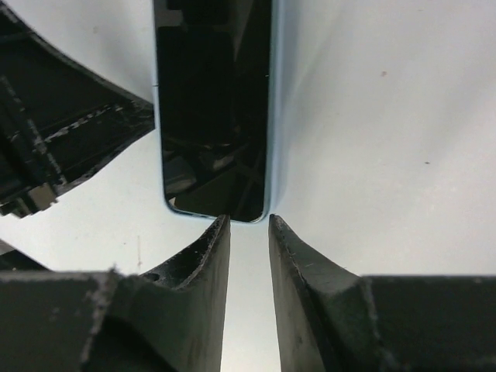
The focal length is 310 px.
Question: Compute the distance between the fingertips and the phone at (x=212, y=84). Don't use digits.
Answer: Eight centimetres.

